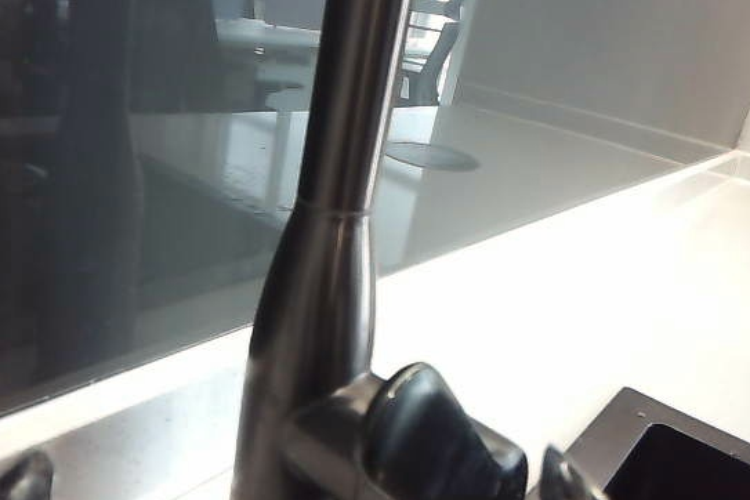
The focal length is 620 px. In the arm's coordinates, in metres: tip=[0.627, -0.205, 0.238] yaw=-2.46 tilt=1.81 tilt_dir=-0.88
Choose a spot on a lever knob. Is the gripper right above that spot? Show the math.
Lever knob: at (442, 459)
Spot straight below the gripper: below the image
Offset right in the image ≈ 0.028 m
Offset up in the image ≈ 0.026 m
Image right, in the arm's axes = (cos(yaw), sin(yaw)) = (cos(-2.46), sin(-2.46)) = (-0.777, -0.630)
Image up, in the arm's axes = (-sin(yaw), cos(yaw)) = (0.630, -0.777)
Move = offset right × image right + offset up × image up = 0.028 × (-0.777, -0.630) + 0.026 × (0.630, -0.777) = (-0.005, -0.038) m
Target = tip + move = (0.627, -0.205) + (-0.005, -0.038) = (0.622, -0.243) m
Length of the move = √((-0.005)² + (-0.038)²) = 0.038 m
Lined up (within 0.02 m)? 0.038 ≥ 0.02, so no
